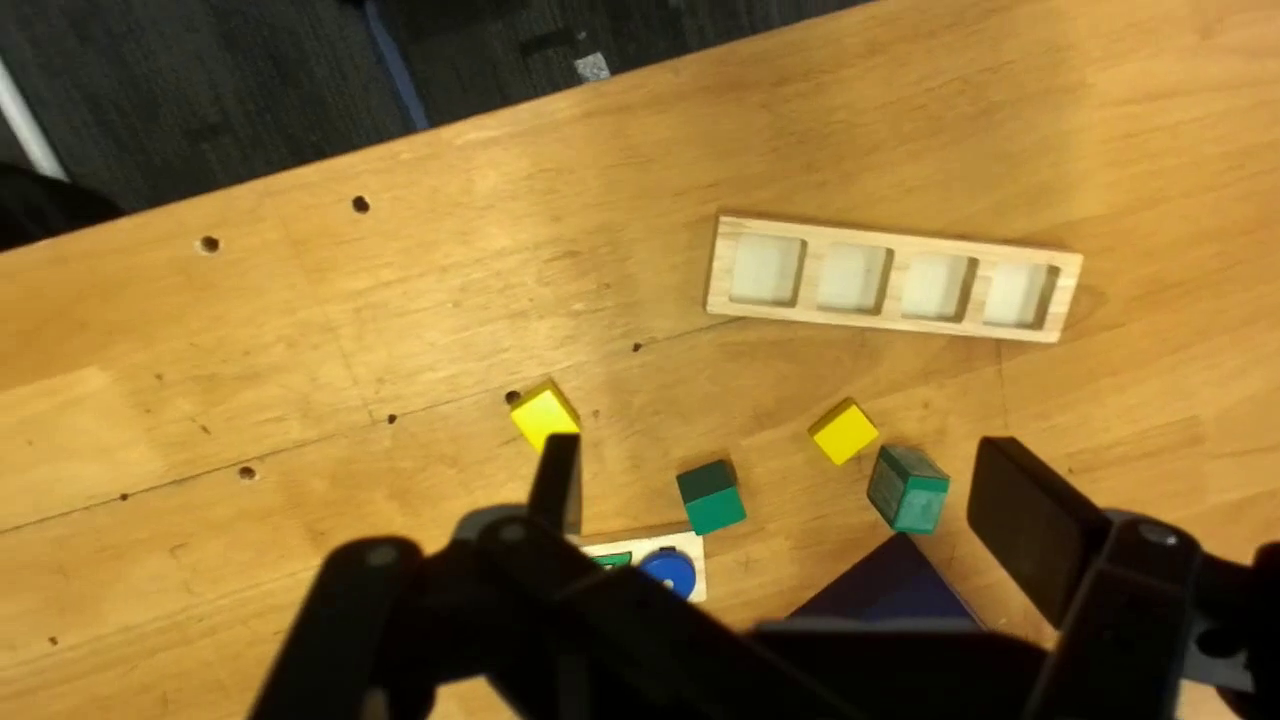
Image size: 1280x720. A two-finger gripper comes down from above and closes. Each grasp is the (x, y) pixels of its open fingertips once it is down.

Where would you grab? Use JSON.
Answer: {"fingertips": [[875, 341], [906, 211]]}

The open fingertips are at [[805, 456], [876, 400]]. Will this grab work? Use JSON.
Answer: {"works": true}

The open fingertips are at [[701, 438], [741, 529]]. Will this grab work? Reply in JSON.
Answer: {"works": true}

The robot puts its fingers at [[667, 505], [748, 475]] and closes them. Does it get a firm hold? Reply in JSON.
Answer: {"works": true}

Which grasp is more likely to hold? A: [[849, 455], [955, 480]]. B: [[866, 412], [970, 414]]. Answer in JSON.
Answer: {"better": "A", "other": "misses"}

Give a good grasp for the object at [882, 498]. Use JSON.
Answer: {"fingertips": [[860, 509], [936, 447]]}

